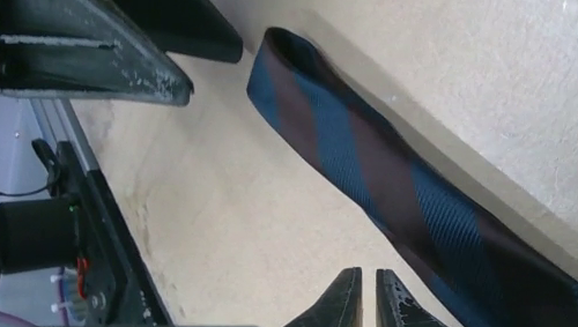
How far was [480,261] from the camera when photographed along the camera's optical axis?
0.484 feet

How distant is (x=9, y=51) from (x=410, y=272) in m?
0.187

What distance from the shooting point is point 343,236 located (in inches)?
8.75

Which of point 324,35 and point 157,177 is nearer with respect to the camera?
point 324,35

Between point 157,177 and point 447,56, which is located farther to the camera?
point 157,177

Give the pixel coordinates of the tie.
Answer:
(384, 181)

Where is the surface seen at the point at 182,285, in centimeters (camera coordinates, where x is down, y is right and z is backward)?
(8.4, -7.1, -36.0)

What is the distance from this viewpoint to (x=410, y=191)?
0.546ft

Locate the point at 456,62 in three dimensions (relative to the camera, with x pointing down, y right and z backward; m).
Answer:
(-0.036, 0.059, -0.170)

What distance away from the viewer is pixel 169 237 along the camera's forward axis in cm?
37.4

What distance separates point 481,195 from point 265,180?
13.2cm

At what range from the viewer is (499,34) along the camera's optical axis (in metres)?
0.155

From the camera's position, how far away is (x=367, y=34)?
20.6 centimetres

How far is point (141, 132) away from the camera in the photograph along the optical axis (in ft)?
1.341

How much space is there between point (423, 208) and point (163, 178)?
0.253m

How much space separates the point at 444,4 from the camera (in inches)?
6.81

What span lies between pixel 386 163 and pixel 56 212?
1.273 ft

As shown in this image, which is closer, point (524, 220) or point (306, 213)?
point (524, 220)
